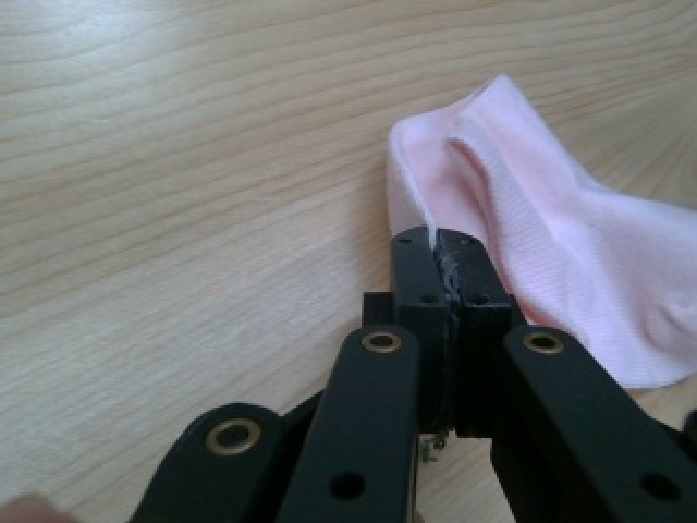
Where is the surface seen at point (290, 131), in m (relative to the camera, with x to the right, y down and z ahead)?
(-0.016, -0.037, 0.136)

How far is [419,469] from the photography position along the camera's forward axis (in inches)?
3.94

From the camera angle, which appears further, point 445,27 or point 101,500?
point 445,27

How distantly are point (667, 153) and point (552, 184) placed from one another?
0.300 feet

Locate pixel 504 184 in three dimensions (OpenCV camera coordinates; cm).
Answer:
(4.1, -2.0, 12.0)

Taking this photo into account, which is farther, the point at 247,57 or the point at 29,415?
the point at 247,57

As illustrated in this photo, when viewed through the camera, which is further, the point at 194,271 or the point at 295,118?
the point at 295,118

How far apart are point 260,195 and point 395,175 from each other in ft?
0.114

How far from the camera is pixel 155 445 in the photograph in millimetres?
90

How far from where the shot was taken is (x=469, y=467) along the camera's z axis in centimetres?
10.2

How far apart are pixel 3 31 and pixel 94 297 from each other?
0.259 ft

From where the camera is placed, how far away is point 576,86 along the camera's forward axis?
19.1cm

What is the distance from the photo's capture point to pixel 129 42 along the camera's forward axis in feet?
0.446

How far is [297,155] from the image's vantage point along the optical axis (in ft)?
0.433

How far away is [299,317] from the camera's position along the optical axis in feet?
0.359

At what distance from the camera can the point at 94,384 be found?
93mm

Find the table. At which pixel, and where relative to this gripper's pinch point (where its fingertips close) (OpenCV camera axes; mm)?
(142, 164), offset (-68, -31, 6)

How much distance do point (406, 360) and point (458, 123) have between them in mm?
89

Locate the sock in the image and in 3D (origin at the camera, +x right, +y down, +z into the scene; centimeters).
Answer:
(597,271), at (7.0, 0.3, 12.7)
